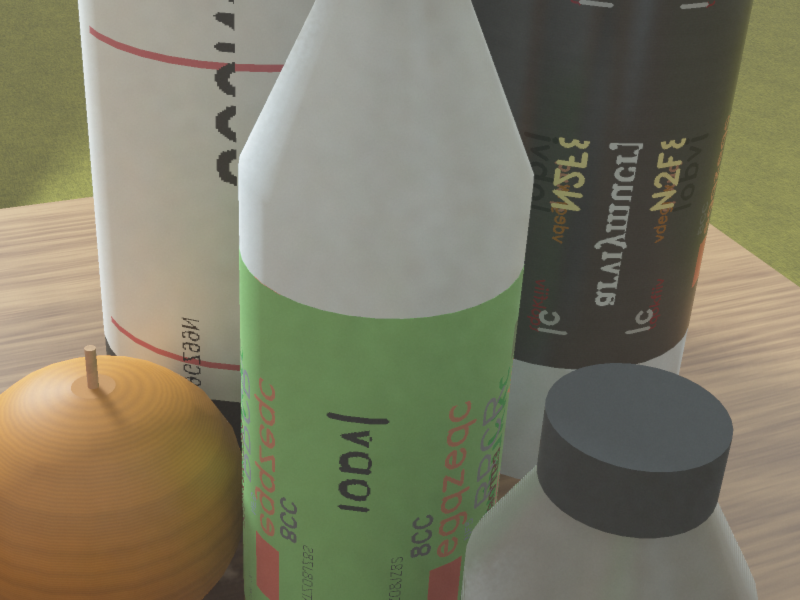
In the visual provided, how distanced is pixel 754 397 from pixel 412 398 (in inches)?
7.95

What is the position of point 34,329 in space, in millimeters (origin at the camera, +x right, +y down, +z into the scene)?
(-123, 10, 417)

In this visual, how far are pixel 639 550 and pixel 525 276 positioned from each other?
0.142 meters

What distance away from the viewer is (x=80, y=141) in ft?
7.055

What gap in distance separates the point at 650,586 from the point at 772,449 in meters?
0.200

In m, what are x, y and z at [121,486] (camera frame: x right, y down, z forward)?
(-0.059, 0.040, 0.264)

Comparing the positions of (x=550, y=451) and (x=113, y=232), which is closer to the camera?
(x=550, y=451)

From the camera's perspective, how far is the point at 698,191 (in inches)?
12.79

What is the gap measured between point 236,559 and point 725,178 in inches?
76.88

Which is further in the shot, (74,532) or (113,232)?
(113,232)

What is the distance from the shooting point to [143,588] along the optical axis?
0.269 m

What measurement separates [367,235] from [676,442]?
65mm

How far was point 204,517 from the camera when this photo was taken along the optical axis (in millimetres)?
275

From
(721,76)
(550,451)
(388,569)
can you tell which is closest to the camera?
(550,451)

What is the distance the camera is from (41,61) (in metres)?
2.483

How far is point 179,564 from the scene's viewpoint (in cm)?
27.2

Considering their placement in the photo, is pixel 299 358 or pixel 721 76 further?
pixel 721 76

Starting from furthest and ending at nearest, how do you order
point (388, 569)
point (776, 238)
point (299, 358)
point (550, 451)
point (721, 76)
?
point (776, 238) → point (721, 76) → point (388, 569) → point (299, 358) → point (550, 451)

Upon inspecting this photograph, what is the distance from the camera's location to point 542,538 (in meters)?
0.200

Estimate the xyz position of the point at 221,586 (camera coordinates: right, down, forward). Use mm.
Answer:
(-46, 73, 316)

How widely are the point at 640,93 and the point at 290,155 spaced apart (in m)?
0.111

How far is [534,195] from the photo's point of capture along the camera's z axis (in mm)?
317

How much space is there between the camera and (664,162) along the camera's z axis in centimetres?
31.1
